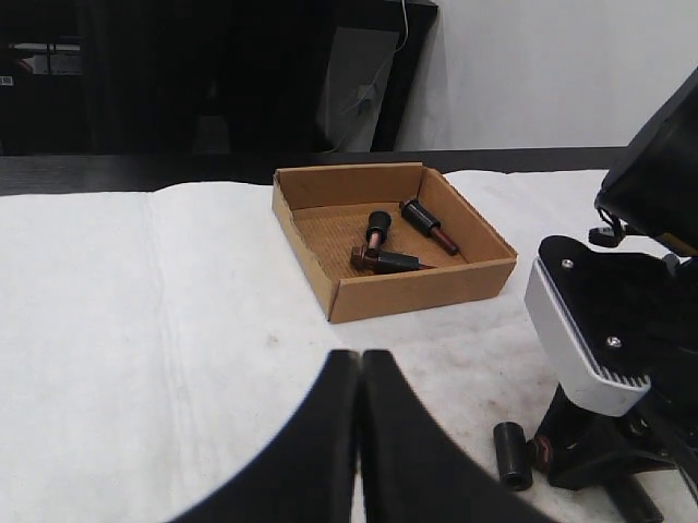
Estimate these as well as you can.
What's the as-the-crow-flies distance from the surface at (579, 279) to the surface at (93, 172)?
(A) 0.423 m
(B) 2.985 m
(C) 1.556 m
(D) 0.812 m
A
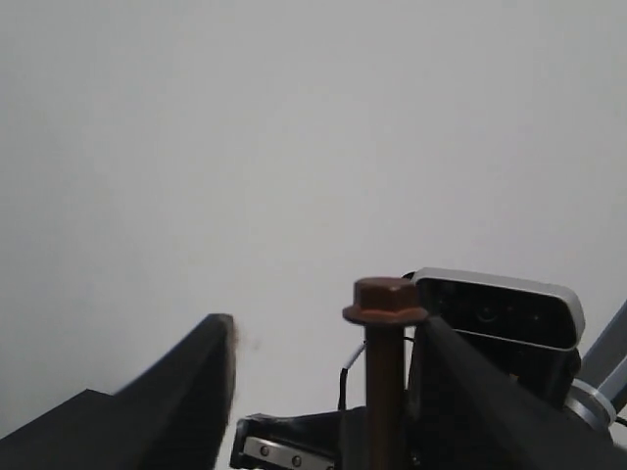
What's the as-the-crow-flies distance from the surface at (385, 205) to the surface at (267, 130)?
(A) 0.194 m
(B) 0.890 m
(C) 0.416 m
A
